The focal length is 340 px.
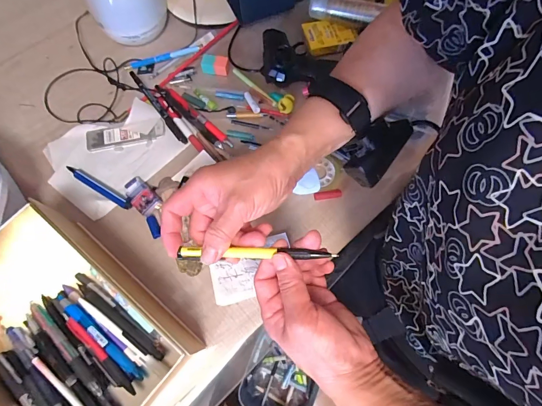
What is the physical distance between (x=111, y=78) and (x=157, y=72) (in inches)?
2.81

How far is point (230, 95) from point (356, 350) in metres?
0.41

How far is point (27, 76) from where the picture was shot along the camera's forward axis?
0.55m

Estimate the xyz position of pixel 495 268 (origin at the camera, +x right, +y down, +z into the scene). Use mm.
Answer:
(118, 35, 178)

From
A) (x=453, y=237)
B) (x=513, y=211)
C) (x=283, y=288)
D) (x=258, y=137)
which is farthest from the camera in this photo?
(x=258, y=137)

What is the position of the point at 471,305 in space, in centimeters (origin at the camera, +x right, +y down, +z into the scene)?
(11.3, 5.8, 19.0)

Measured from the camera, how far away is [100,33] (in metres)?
0.55

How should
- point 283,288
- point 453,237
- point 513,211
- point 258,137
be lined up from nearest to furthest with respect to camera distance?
point 513,211
point 453,237
point 283,288
point 258,137

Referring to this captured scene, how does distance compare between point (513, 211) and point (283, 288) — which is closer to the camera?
point (513, 211)

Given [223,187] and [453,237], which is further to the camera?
[223,187]

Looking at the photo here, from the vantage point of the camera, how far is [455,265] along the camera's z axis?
19.6 cm

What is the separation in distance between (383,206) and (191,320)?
0.30m

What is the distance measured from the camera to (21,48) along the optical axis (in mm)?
554

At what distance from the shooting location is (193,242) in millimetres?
303

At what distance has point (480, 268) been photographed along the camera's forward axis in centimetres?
18.4

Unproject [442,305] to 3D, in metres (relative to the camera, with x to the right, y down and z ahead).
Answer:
(0.112, 0.067, 0.220)

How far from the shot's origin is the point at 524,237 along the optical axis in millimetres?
167

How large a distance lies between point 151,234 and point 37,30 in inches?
15.89

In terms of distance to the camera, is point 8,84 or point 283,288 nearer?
point 283,288

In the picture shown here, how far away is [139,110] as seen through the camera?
0.49 meters

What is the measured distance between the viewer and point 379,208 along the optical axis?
0.47 m

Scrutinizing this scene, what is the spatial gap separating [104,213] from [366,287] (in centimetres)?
38.1

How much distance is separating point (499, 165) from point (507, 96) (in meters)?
0.03
